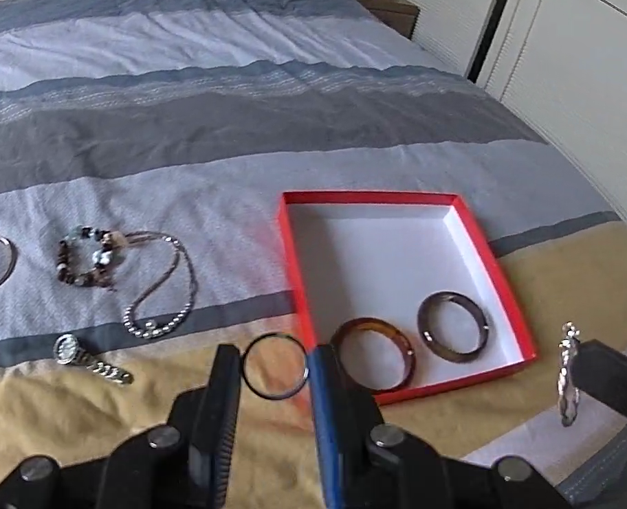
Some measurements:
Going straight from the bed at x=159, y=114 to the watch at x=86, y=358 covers 13.5 inches.
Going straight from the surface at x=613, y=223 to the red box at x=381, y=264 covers 18.6 inches.
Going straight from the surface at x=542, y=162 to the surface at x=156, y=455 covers 28.9 inches.
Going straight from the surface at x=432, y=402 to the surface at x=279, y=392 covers 4.9 inches.
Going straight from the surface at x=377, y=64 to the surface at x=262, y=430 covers 28.2 inches.
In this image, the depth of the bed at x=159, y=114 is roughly 19.6 inches.
